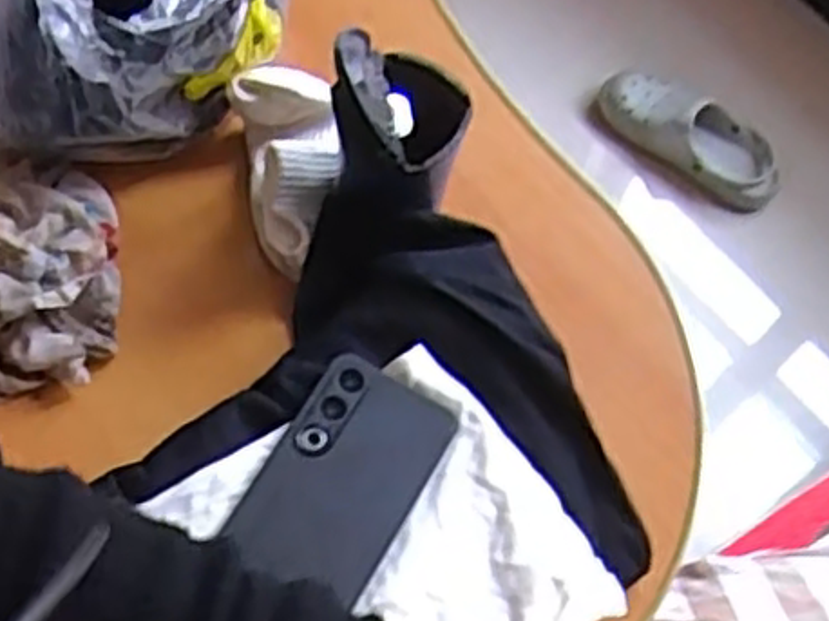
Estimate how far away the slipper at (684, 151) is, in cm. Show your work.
Edges: (604, 80), (776, 192)
Actual size across the line of sight ≈ 29.6 cm
Apparent size = √((776 − 604)² + (192 − 80)²) = 205 px
Focal length ≈ 1110 px
Distance = focal length × actual size ÷ apparent size = 1110 × 29.6 ÷ 205 = 160.3 cm
